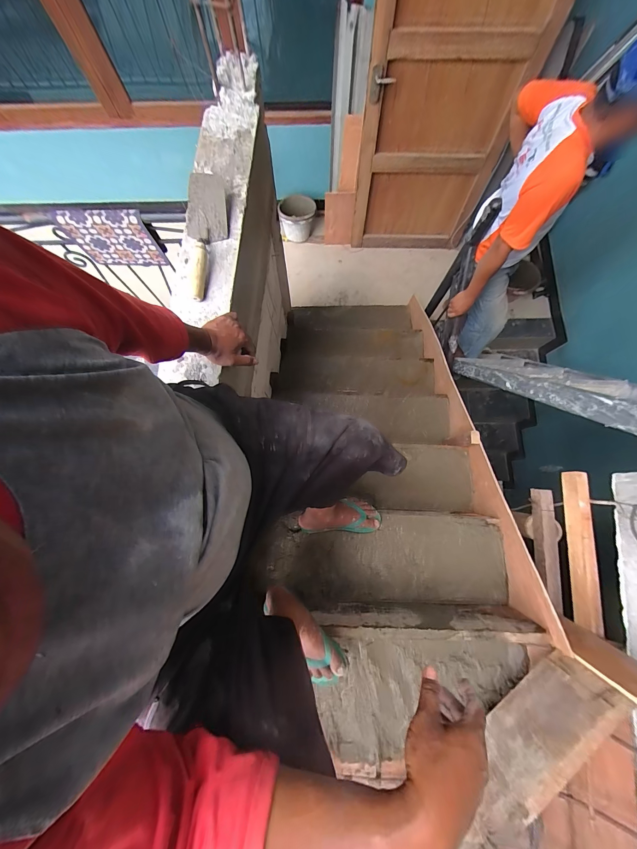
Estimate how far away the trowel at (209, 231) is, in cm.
70.6
